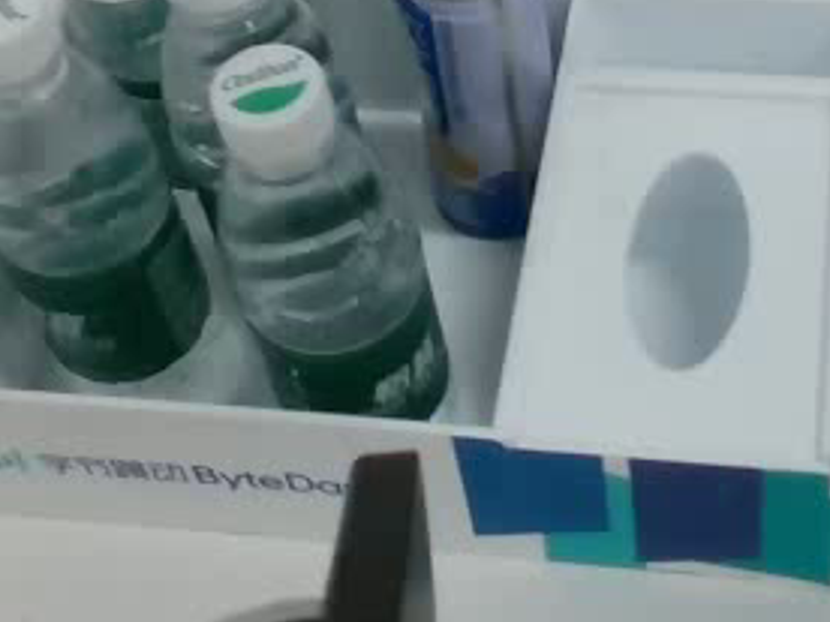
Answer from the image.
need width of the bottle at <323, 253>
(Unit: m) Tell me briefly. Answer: A gripper closing on the bottle at <323, 253> needs an opening of about 0.053 m.
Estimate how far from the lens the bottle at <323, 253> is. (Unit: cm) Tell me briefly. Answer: The bottle at <323, 253> has a depth from the camera of 52.3 cm.
